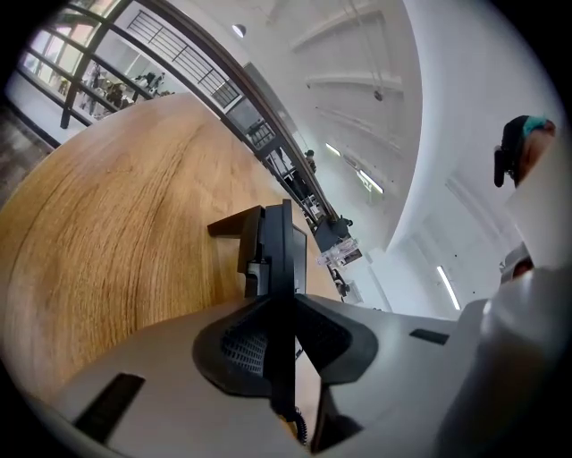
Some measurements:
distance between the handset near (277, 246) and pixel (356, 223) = 4599 millimeters
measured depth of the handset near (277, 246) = 108 millimeters
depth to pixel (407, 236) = 3056 millimeters
